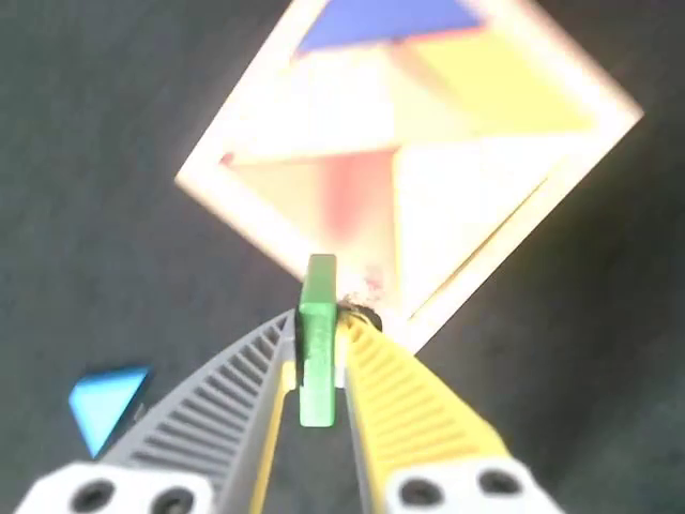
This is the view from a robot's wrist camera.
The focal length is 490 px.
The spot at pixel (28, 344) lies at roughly 22 cm from the camera.
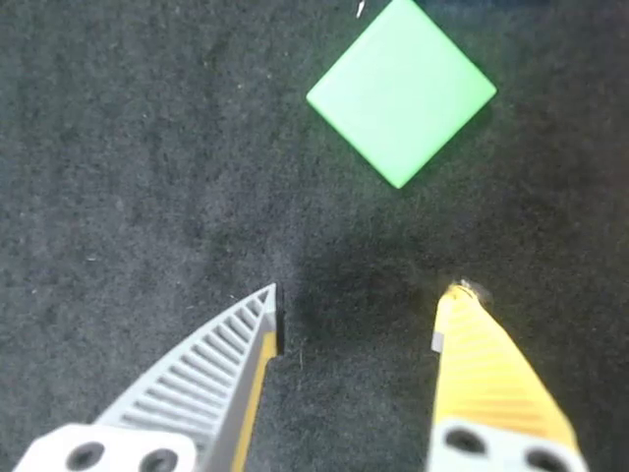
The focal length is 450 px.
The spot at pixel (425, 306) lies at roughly 13 cm from the camera.
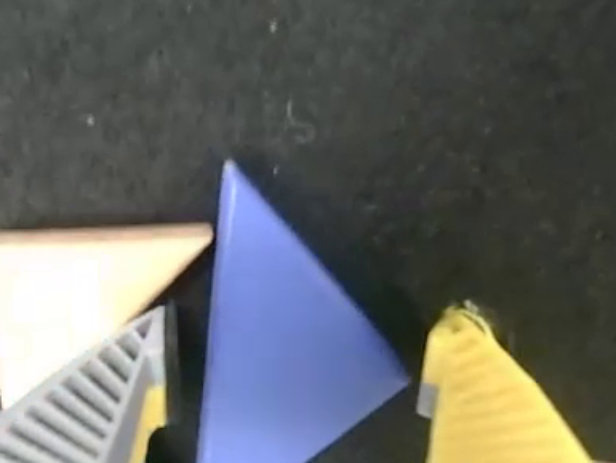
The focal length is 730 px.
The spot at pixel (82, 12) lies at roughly 10 cm from the camera.
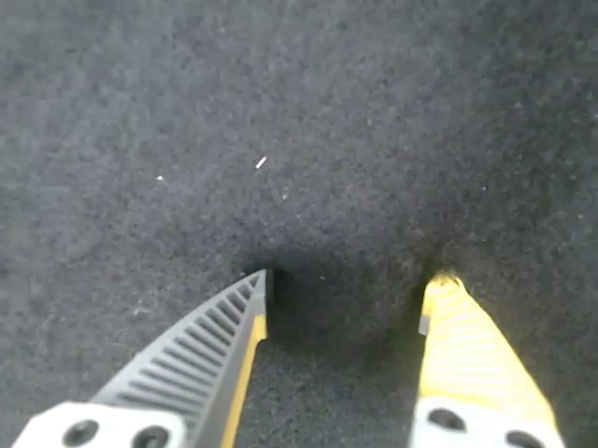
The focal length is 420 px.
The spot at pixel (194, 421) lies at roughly 7 cm from the camera.
